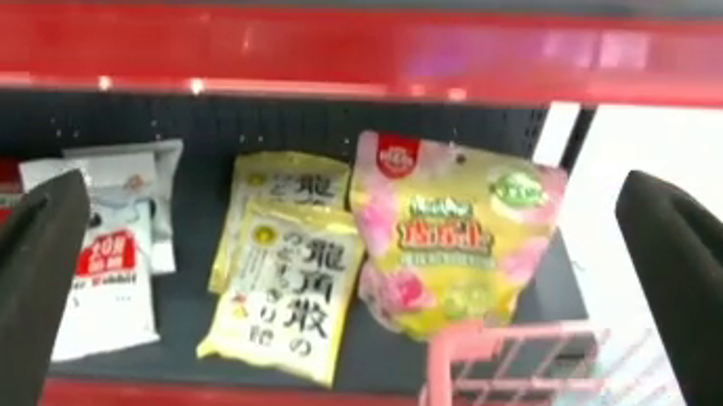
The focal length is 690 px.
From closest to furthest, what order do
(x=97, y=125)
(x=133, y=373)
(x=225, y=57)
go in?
(x=225, y=57), (x=133, y=373), (x=97, y=125)

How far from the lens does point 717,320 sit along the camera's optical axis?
0.324ft

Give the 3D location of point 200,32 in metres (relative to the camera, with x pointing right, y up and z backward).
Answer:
(-0.074, 0.078, -0.316)

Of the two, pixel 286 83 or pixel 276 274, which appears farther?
pixel 276 274

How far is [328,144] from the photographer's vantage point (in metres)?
0.791

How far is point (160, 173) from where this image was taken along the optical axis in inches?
29.16

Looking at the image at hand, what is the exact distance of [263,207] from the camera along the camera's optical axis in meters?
0.733

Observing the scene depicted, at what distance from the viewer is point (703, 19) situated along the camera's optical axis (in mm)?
329

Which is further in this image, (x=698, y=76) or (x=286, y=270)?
(x=286, y=270)

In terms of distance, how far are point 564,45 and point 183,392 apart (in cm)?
47.2

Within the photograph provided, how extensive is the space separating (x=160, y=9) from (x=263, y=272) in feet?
1.309

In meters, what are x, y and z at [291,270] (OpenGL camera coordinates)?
(-0.071, -0.068, -0.684)

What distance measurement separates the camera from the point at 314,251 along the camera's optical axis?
0.703 meters

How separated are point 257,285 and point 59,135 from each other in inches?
12.64

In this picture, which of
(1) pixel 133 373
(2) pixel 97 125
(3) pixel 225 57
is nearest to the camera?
(3) pixel 225 57

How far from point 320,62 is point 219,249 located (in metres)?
0.424

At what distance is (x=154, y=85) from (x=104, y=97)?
47.1 cm

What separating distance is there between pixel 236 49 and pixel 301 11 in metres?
0.035

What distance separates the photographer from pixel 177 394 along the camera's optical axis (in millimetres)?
635

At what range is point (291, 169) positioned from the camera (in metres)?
0.781

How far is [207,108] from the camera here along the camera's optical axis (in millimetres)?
763

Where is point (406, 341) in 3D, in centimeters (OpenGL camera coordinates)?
(4.2, -13.4, -66.7)

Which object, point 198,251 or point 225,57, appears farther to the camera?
point 198,251
